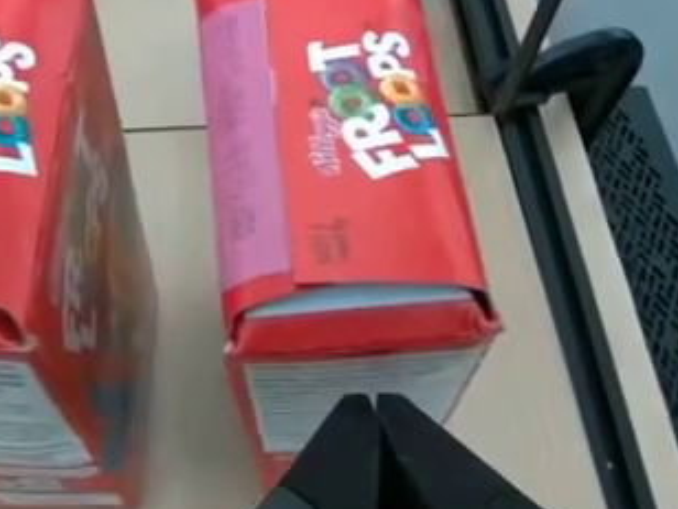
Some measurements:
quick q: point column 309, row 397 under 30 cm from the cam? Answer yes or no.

yes

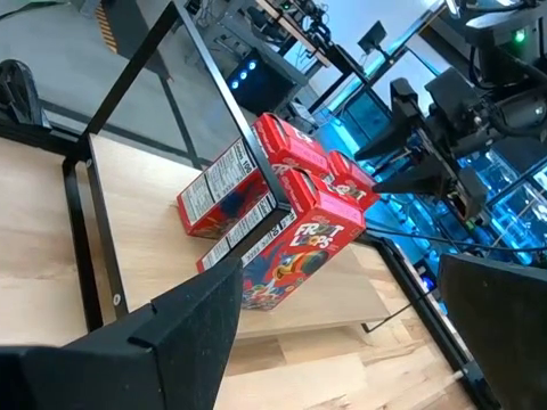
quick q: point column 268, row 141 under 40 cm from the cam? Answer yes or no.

yes

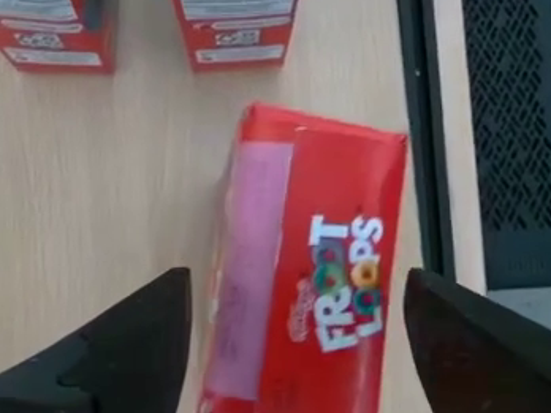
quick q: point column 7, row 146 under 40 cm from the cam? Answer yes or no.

yes

